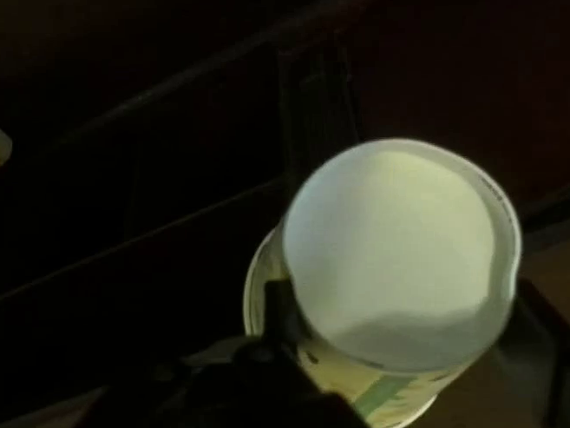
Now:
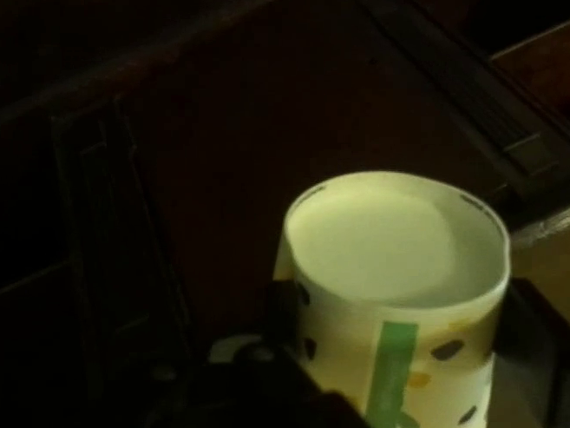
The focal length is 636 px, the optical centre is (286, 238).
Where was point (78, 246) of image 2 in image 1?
[292, 165]
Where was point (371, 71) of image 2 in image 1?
out of view
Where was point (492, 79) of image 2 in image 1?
out of view
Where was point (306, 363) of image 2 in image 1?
moved
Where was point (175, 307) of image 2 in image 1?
hidden
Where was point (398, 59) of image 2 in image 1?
out of view
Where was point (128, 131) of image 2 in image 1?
[345, 62]
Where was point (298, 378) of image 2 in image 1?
on the gripper
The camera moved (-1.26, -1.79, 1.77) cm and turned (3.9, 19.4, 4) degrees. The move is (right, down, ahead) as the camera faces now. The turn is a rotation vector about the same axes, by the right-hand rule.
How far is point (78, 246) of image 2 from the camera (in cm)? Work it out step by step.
In image 1: (292, 165)
Lens distortion: small
Corrected for the turn = (292, 165) rotated by (-3.9, -19.4, -4) degrees = (65, 214)
Shift in y = 214 − 246 = -32 px
Pixels from centre = 214 − 238 = -24 px
Depth = (focal length × move down − pixels from centre × move ahead) ÷ shift = (636 × (-1.79) − (-24) × 1.77) ÷ (-32) = (-1138.44 − (-42.48)) ÷ (-32) = -1095.96 ÷ (-32) = 34.2 cm
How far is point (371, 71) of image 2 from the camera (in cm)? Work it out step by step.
In image 1: out of view, so can't triangulate
Depth ≈ 35.1 cm
